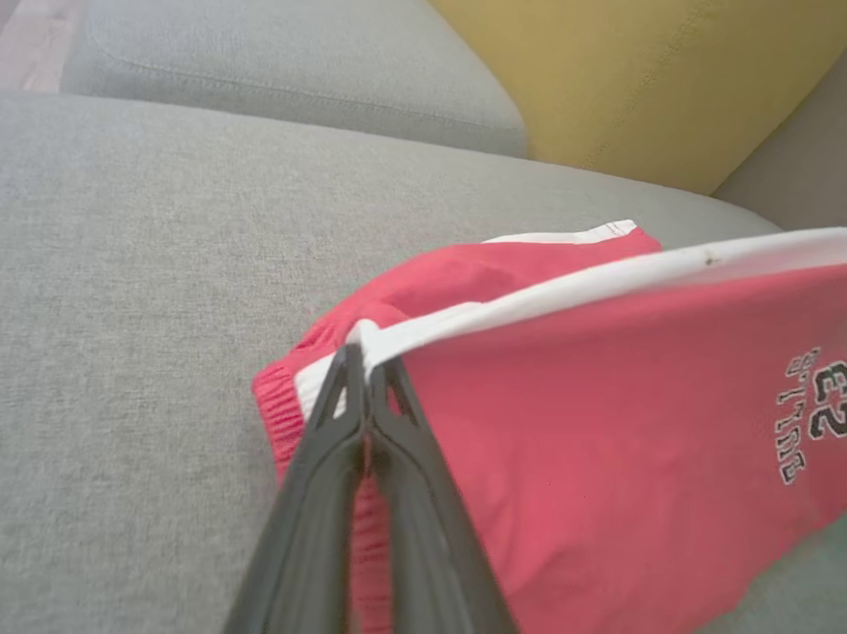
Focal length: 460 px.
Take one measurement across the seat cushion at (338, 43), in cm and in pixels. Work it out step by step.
Physical size: about 51.3 cm
Edges: (89, 8), (483, 64)
Size in the image = sqrt((483 - 89)^2 + (64 - 8)^2) = 398 px
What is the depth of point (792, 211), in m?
0.639
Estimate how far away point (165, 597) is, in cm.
13.4
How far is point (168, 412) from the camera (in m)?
0.167
